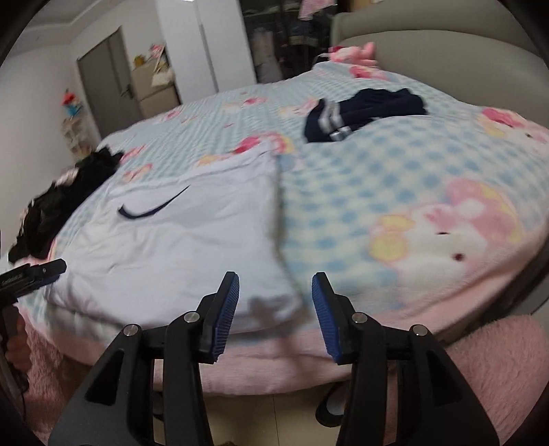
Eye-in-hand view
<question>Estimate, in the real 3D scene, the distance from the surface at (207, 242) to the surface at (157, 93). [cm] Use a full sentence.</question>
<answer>Taking depth into account, the surface at (207, 242) and the surface at (157, 93) are 233.2 cm apart.</answer>
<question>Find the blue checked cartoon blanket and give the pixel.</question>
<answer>(395, 192)</answer>
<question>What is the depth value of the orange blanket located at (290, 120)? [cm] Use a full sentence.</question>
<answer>I don't see any orange blanket in this image.</answer>
